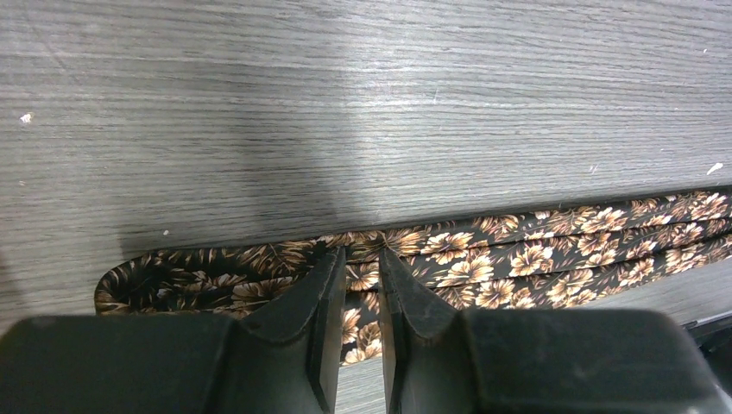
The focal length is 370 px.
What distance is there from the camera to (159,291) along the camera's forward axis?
0.406ft

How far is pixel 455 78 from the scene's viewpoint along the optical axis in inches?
4.86

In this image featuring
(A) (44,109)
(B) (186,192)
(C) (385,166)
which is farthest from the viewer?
(C) (385,166)

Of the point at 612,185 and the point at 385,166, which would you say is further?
the point at 612,185

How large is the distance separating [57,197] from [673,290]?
16.32 inches

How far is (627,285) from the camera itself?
0.238 meters

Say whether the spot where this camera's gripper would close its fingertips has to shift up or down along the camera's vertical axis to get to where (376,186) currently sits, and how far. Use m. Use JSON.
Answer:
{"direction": "up", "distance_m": 0.026}

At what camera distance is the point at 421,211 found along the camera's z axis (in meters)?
0.154

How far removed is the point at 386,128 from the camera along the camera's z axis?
0.125m

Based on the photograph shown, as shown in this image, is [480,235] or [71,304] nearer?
[71,304]

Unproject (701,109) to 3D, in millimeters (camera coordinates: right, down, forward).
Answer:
(165, -49, 181)

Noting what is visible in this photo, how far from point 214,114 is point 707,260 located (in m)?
0.345

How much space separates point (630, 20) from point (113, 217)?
0.188 m

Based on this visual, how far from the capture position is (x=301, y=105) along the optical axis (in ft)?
0.363

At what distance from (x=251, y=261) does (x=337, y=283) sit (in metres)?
0.038

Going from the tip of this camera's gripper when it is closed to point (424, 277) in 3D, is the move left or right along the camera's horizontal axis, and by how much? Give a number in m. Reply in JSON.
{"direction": "right", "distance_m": 0.029}

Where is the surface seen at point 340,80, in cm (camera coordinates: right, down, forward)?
(-0.7, -3.8, 11.0)

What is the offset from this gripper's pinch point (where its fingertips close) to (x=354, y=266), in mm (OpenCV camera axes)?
(-2, 6, 3)

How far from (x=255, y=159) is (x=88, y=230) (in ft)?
0.175

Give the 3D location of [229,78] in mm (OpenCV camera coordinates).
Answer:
(-37, -35, 99)

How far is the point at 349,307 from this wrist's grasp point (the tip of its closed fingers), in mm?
26

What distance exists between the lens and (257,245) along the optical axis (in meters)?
0.134

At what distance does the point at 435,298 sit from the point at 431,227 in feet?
0.229

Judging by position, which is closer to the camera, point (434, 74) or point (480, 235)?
point (434, 74)

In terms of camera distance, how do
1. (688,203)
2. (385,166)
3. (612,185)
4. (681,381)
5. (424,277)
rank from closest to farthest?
(681,381), (385,166), (424,277), (612,185), (688,203)

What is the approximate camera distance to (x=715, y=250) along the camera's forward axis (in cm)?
26.6

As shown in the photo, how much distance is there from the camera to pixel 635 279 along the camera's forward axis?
23.9 centimetres
